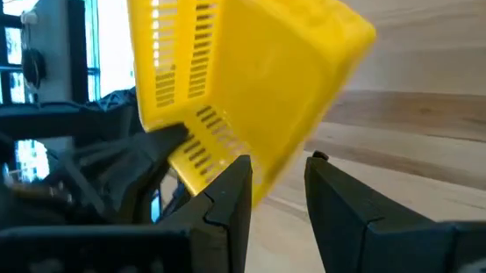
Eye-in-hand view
The lateral offset of the yellow basket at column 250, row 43 from the gripper fingertips is 0.012 meters left.
The along-axis distance from the fingertips to the yellow basket works out to 0.103 meters.
